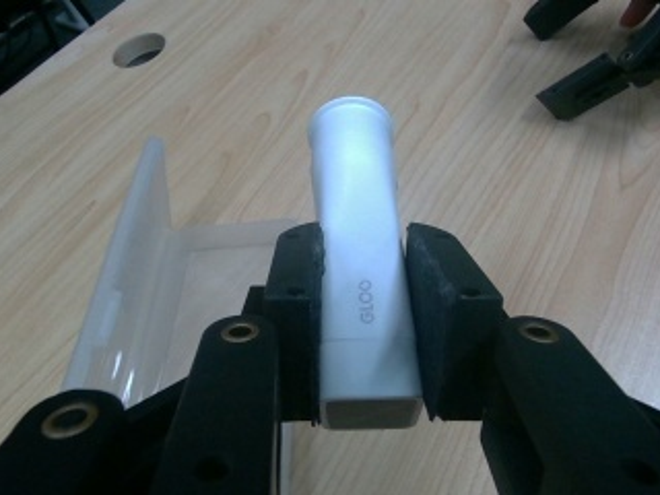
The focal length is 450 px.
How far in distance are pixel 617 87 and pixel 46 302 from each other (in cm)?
33.8

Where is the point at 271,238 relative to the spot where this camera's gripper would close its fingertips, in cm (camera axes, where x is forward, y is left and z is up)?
(13.9, 4.1, 1.3)

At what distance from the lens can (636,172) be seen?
23.9 cm

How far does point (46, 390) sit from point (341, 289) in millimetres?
207

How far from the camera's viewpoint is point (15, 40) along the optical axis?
1537 millimetres

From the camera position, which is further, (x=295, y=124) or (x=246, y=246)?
(x=295, y=124)

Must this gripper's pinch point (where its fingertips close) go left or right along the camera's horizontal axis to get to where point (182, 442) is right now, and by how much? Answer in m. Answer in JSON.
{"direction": "left", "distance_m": 0.025}

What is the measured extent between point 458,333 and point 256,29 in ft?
1.199

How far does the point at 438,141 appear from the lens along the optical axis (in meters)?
0.274

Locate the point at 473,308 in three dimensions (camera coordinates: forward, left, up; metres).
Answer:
(0.074, -0.024, -0.010)

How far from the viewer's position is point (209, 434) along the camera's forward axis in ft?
0.174

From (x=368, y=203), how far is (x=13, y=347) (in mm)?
234

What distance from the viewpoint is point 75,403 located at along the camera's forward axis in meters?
0.061

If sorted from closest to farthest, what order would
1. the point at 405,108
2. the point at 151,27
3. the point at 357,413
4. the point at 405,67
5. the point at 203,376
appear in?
1. the point at 203,376
2. the point at 357,413
3. the point at 405,108
4. the point at 405,67
5. the point at 151,27

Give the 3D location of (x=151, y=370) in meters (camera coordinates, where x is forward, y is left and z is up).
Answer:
(0.220, 0.089, -0.061)

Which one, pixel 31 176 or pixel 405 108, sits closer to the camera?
pixel 405 108

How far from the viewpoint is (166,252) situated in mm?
246

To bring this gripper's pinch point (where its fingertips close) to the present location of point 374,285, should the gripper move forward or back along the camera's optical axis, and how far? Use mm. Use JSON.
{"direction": "back", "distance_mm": 17}

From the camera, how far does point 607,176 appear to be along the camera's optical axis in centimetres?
24.1

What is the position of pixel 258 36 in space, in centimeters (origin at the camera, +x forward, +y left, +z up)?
(36.7, 5.9, 17.4)

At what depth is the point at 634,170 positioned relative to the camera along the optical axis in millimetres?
240

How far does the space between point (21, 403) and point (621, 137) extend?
352mm

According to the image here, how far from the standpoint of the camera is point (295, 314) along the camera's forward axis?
0.252 ft

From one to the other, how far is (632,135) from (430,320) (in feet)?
0.782

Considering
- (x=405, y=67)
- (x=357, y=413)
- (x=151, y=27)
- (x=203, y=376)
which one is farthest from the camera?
(x=151, y=27)

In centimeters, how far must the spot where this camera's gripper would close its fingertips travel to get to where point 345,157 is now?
3.7

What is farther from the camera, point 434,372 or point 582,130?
point 582,130
